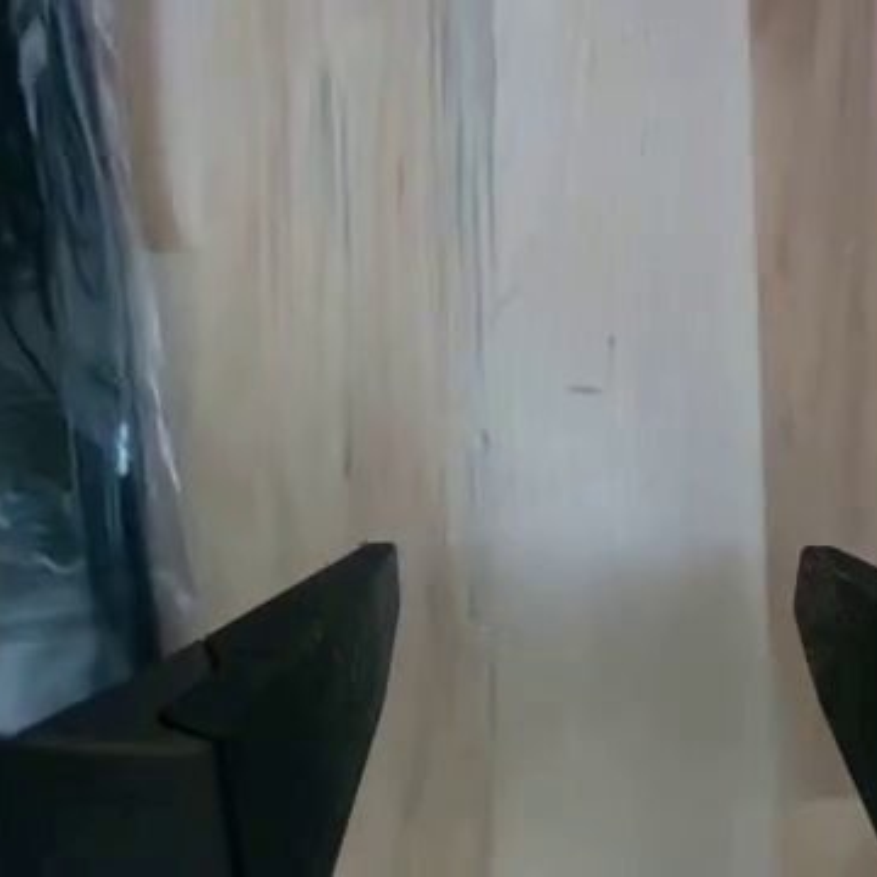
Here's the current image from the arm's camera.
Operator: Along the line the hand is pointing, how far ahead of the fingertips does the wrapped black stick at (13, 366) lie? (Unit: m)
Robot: It's 0.014 meters.
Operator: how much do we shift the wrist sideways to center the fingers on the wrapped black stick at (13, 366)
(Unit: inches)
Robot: Looks like 3.3 inches to the left.
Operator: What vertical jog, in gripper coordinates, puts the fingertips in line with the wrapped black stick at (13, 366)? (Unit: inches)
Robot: Shift 1.0 inches up.
